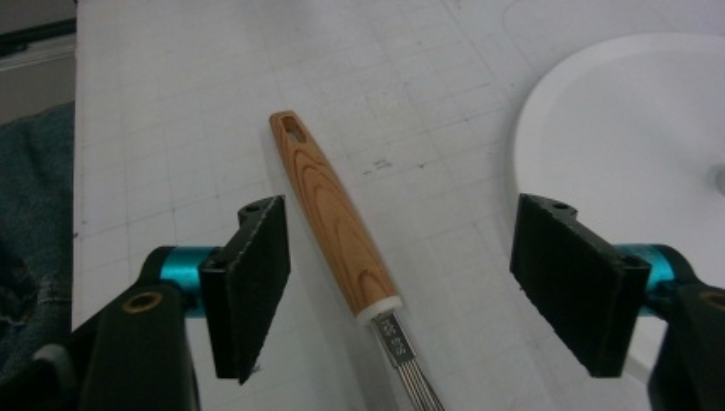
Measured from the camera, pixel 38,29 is 1.249 meters away.
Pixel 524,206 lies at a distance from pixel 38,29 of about 1.720 meters.
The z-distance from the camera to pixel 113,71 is 0.238 meters.
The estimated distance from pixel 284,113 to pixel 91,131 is 0.119 meters.
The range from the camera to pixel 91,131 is 0.217 meters.
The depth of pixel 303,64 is 0.233 meters.
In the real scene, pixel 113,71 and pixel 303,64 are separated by 0.124 meters, point to point.
